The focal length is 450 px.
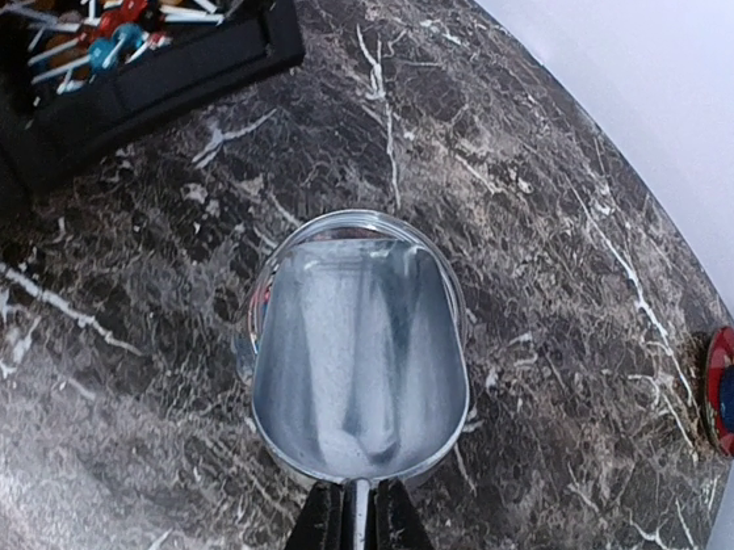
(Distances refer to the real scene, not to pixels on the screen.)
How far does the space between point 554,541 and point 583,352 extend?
0.151 metres

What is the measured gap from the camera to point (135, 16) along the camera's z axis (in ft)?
0.555

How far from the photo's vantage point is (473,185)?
332mm

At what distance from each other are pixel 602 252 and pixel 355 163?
24.2cm

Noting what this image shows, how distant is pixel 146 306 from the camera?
0.222 m

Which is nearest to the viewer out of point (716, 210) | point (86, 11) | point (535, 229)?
point (86, 11)

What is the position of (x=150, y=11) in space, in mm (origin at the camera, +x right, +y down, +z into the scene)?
(-104, -128, 174)

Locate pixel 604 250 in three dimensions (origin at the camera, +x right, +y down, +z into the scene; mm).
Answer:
(220, -23, 377)

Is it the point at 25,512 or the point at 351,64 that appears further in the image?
the point at 351,64

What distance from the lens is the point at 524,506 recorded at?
10.80 inches

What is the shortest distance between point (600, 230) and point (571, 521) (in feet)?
0.844

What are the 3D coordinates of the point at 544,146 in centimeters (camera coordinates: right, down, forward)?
(16.4, -11.8, 38.2)

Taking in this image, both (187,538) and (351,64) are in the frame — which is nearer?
(187,538)

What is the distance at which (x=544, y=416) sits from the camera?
0.300 m

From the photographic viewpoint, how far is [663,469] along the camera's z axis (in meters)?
0.340

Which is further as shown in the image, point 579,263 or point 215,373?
point 579,263

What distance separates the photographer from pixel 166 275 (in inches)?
9.10

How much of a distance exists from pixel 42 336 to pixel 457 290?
0.841 ft

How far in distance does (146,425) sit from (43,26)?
0.677 ft

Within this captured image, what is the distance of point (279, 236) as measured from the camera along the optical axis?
262 millimetres

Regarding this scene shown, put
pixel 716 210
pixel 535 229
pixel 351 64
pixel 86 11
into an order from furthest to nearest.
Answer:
pixel 716 210
pixel 535 229
pixel 351 64
pixel 86 11

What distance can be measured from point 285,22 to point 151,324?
16.5cm

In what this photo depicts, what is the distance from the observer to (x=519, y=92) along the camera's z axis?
39.4 centimetres
